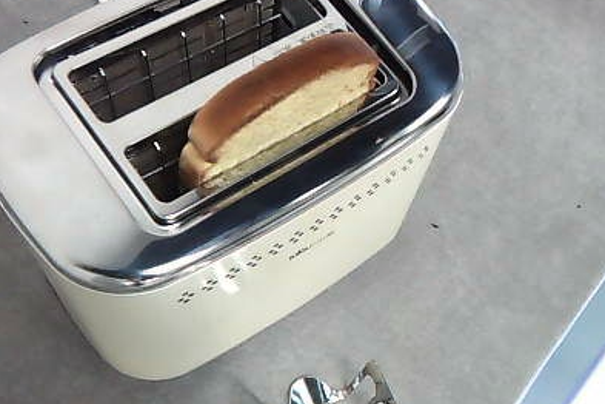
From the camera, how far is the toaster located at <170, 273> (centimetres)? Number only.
31.8
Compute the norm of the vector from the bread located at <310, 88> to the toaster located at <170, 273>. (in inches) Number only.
4.1
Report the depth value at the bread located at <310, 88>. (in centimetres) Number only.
31.7
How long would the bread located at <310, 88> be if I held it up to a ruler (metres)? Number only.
0.105
